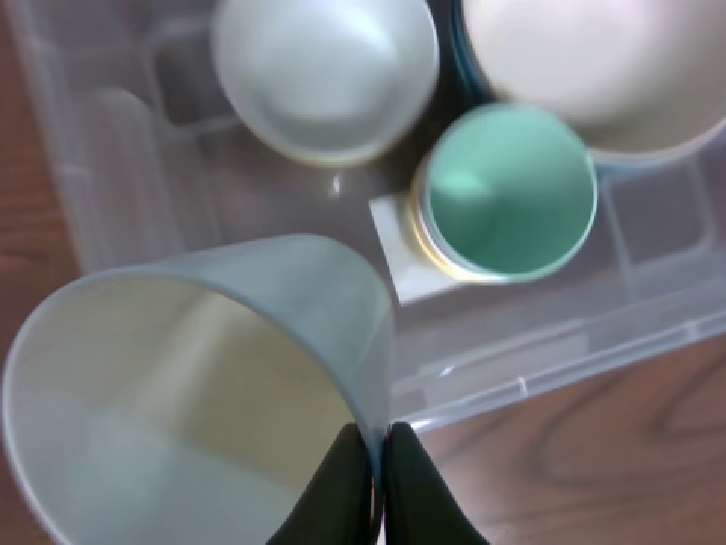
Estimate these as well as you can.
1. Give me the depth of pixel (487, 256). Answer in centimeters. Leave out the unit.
28.0
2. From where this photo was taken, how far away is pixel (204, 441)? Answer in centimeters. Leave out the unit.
14.3
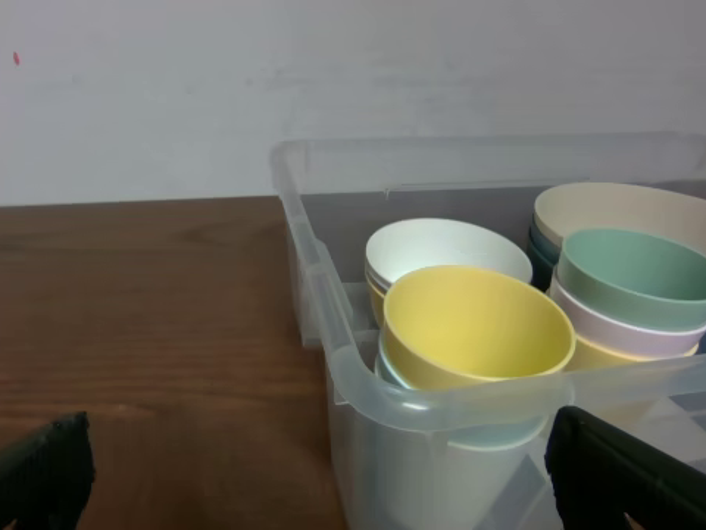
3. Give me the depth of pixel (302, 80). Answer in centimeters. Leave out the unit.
54.3
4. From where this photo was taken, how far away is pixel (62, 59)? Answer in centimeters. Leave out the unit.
48.0
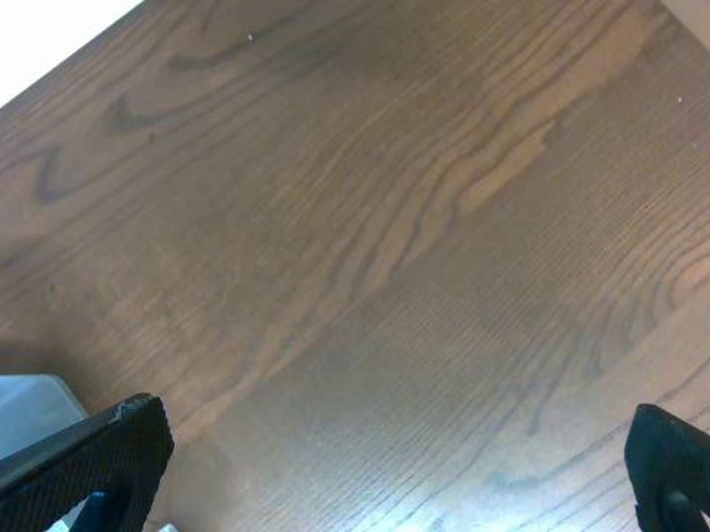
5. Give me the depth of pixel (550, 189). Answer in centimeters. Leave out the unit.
41.1
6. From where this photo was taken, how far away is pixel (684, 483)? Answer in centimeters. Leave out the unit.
7.2
